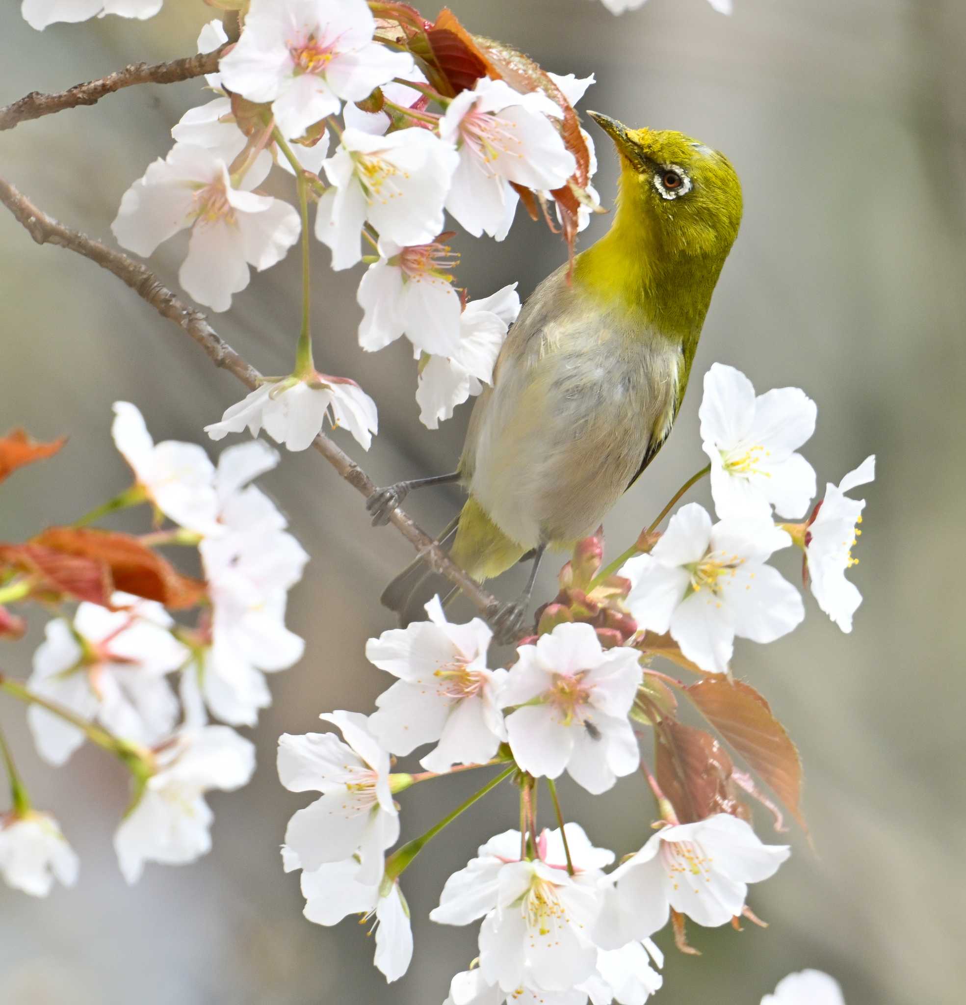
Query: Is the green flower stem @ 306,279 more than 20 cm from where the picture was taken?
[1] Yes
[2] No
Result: 1
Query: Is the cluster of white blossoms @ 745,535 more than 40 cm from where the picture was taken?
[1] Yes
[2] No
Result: 2
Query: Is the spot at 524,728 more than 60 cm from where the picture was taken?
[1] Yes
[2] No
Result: 2
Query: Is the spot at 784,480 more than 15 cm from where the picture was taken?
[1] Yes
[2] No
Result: 1
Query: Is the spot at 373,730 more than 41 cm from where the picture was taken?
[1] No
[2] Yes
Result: 1
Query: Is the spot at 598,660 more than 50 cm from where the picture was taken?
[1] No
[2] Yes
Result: 1
